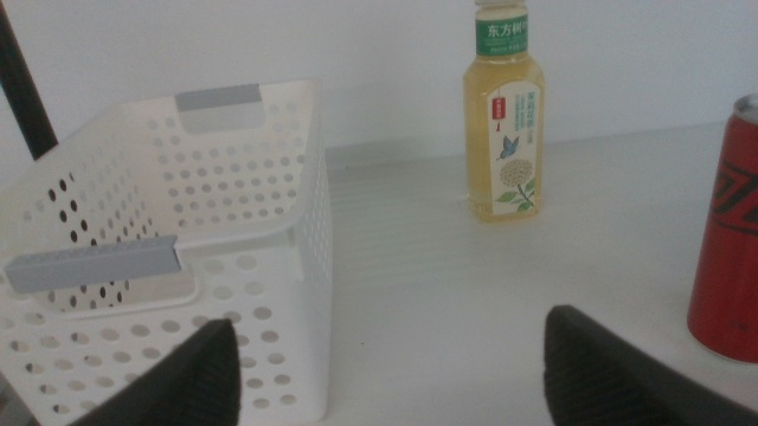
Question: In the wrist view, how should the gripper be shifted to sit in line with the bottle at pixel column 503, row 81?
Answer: right: 0.10 meters / up: 0.02 meters

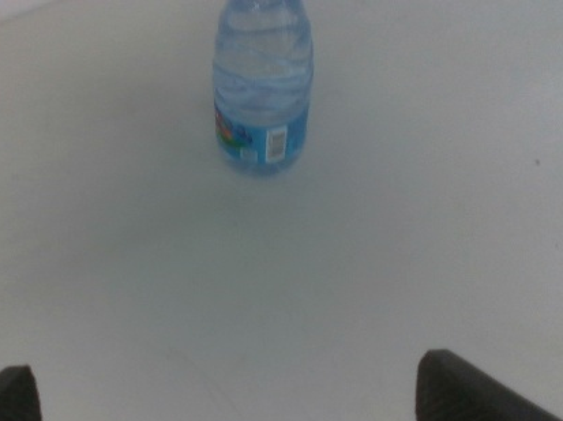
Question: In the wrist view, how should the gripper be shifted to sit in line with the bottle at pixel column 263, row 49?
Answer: right: 0.03 meters / up: 0.05 meters

